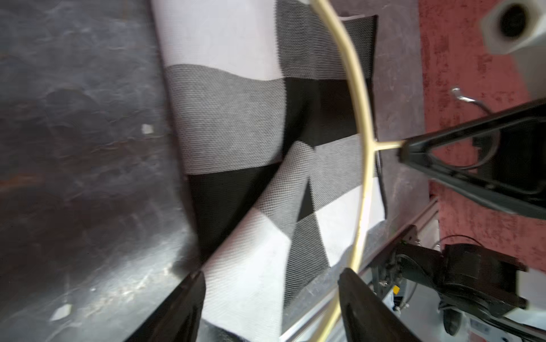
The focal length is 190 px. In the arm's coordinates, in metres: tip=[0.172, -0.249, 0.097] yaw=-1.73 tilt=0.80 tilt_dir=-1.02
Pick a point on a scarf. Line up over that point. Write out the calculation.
Scarf: pixel (245, 266)
Spot straight below the gripper: (212, 236)
Error right in the picture ≈ 0.015 m
Error up in the picture ≈ -0.016 m
Picture right, in the arm's axes = (cos(yaw), sin(yaw)) = (cos(-1.73), sin(-1.73)) = (-0.159, -0.987)
Picture up, in the arm's axes = (-sin(yaw), cos(yaw)) = (0.987, -0.159)
Move = error right · picture right + error up · picture up = 0.015 · (-0.159, -0.987) + (-0.016) · (0.987, -0.159) = (-0.018, -0.012) m
Target = tip + move = (0.172, -0.249) + (-0.018, -0.012) = (0.154, -0.261) m
Distance to move = √((-0.018)² + (-0.012)²) = 0.022 m
Lined up to begin with (within 0.02 m)? 0.022 ≥ 0.02, so no
